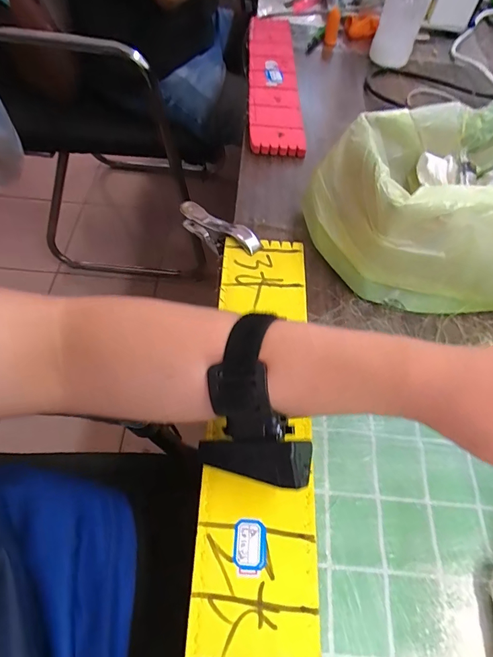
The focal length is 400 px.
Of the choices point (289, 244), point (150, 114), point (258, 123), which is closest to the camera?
point (289, 244)

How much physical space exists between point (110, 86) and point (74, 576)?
2.673ft

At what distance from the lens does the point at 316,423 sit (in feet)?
1.054

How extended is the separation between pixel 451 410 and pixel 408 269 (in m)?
0.200

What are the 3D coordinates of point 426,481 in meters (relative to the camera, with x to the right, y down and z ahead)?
(0.138, 0.117, 0.306)

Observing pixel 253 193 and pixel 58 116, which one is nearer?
pixel 253 193

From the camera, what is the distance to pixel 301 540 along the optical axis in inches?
10.59

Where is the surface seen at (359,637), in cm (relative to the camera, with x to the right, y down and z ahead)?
(7.1, 19.6, 25.3)

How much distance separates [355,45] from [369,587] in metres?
0.783

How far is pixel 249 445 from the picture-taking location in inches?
9.89

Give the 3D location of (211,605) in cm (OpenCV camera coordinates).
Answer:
(-2.2, 17.2, 24.8)

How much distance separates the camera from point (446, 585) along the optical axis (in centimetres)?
27.0

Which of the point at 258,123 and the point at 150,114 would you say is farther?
the point at 150,114

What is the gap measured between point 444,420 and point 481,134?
13.03 inches

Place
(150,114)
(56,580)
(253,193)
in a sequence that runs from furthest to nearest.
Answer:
(150,114) > (253,193) > (56,580)

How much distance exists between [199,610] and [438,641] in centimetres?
15.4

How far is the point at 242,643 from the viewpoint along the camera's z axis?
23.9 cm

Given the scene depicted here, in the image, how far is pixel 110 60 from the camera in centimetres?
71.0

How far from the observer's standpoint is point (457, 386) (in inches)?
7.28

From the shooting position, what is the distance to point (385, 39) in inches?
24.37

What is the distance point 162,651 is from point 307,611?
226mm

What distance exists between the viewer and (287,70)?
0.590 m
